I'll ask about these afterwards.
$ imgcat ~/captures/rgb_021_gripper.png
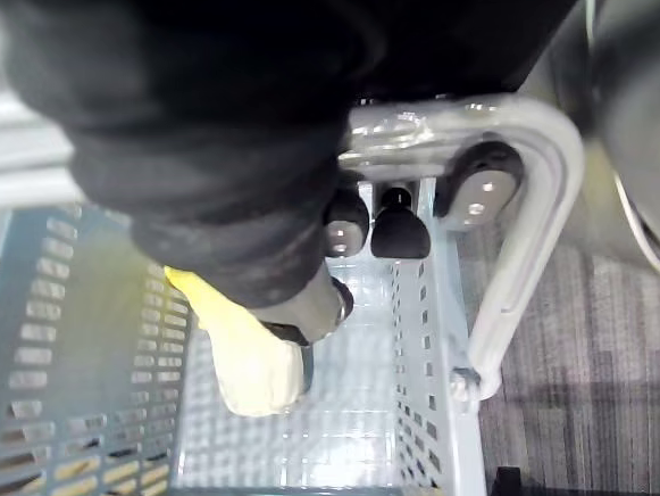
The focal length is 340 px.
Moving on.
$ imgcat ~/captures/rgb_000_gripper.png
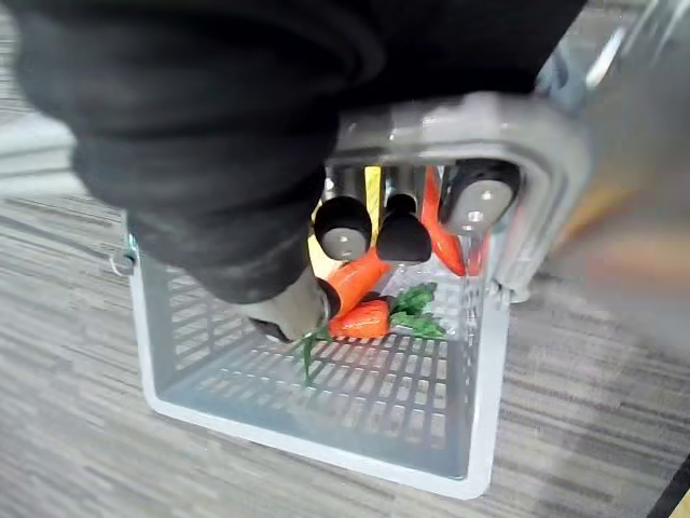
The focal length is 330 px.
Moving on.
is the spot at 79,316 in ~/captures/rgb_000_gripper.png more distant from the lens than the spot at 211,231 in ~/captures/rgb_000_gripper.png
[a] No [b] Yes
[b] Yes
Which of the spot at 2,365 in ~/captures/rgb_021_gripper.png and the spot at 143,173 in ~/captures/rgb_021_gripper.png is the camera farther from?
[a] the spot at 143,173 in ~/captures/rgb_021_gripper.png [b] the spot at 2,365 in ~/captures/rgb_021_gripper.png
[b] the spot at 2,365 in ~/captures/rgb_021_gripper.png
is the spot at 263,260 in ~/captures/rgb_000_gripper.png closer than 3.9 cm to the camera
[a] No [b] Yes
[a] No
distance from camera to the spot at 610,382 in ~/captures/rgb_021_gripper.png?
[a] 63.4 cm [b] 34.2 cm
[a] 63.4 cm
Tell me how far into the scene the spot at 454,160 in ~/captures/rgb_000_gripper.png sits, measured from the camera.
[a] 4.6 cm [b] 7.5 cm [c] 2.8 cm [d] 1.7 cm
[b] 7.5 cm
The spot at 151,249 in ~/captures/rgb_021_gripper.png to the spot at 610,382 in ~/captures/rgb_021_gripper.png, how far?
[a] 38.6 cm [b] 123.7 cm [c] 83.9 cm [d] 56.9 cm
[c] 83.9 cm
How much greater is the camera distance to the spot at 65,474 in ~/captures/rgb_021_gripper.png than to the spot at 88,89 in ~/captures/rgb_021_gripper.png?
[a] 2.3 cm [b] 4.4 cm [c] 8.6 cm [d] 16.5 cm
[d] 16.5 cm
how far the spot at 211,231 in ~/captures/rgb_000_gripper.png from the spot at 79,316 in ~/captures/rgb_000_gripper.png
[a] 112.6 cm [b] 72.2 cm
[a] 112.6 cm
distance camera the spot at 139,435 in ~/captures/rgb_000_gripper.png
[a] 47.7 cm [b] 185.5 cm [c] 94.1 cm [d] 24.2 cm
[c] 94.1 cm
